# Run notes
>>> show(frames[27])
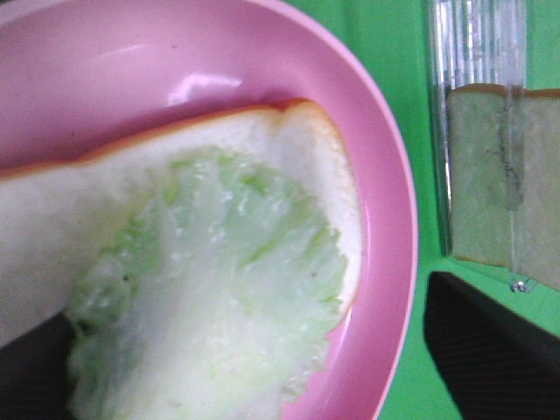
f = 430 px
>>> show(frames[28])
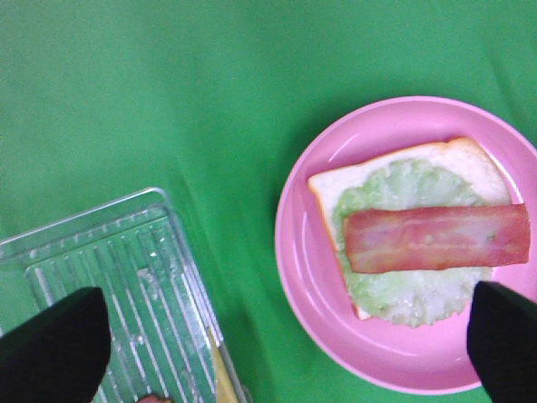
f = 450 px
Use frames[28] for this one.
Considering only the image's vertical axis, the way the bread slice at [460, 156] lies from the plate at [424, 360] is up.
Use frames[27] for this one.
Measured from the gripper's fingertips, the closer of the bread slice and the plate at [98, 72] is the plate.
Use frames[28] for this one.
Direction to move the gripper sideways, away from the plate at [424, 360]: left.
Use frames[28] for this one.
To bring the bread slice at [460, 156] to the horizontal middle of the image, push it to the left.
